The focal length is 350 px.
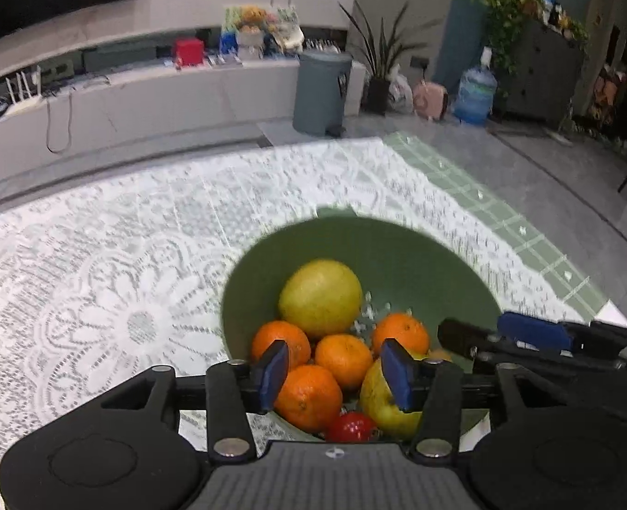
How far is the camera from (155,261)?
339 mm

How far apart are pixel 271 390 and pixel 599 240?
1870 millimetres

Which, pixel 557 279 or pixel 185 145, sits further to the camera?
pixel 185 145

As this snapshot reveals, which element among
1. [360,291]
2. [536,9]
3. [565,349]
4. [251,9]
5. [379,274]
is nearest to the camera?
[565,349]

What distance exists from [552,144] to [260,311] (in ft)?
10.079

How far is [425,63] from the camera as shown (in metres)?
2.081

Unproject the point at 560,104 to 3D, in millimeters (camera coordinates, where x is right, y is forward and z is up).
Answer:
(2368, 2482, 1501)

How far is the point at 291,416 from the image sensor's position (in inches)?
7.89

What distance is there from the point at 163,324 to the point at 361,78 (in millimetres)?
1790

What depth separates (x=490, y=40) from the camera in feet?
6.490

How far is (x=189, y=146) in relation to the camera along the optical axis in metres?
1.429

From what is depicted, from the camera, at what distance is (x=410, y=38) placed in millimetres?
1891

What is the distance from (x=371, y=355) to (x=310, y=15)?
195.6 centimetres

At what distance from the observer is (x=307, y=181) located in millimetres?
481

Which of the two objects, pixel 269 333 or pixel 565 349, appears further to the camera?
pixel 269 333

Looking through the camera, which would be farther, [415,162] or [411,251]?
[415,162]

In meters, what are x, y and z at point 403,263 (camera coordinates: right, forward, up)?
(0.079, 0.297, -0.007)

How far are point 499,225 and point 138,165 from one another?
136.5cm

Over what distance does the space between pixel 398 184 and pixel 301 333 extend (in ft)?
1.115

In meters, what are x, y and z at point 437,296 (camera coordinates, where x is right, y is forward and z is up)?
(0.107, 0.282, -0.036)

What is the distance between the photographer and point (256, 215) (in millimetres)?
410

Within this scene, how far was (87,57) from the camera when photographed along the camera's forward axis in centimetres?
125.1

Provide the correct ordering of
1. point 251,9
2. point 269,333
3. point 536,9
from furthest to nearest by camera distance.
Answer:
point 536,9 → point 251,9 → point 269,333
